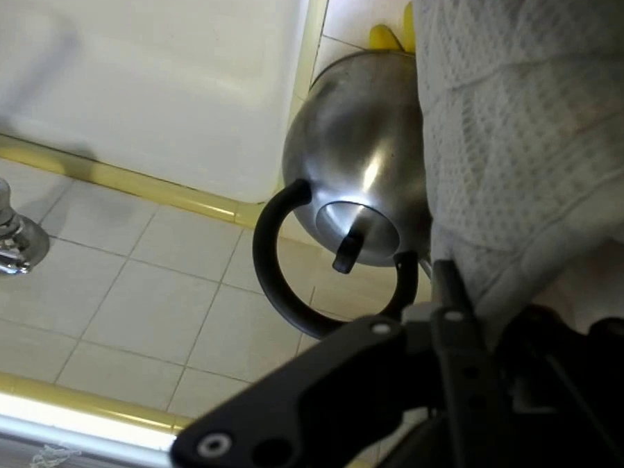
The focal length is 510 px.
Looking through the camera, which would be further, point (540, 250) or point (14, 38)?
point (14, 38)

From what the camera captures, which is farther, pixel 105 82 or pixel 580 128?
pixel 105 82

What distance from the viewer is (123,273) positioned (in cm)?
61.0

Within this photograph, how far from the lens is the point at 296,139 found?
0.436 meters

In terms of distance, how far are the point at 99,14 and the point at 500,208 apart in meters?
0.515

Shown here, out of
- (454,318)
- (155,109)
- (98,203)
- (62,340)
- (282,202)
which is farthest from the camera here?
(98,203)

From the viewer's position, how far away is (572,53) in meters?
0.131

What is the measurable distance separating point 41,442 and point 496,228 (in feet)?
1.635

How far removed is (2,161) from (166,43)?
0.296 meters

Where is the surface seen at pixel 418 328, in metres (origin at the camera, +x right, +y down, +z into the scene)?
(0.026, 0.023, 0.123)

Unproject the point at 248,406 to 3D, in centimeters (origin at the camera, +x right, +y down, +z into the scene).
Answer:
(-1.2, 3.2, 9.6)

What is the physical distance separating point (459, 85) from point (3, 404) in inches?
20.54

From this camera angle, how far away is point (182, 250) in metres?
0.644

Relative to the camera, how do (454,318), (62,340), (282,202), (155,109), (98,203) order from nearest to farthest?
1. (454,318)
2. (282,202)
3. (62,340)
4. (155,109)
5. (98,203)

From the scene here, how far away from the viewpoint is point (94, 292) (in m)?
0.589

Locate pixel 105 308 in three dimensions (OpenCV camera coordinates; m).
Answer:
(-0.221, 0.081, 0.579)

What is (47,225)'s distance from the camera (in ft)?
2.078

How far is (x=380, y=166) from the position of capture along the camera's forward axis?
394 mm

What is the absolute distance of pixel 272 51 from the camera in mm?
506

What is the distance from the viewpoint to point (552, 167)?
5.02 inches

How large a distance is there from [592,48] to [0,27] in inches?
24.08

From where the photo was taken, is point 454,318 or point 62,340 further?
point 62,340

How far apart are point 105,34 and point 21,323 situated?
1.004ft
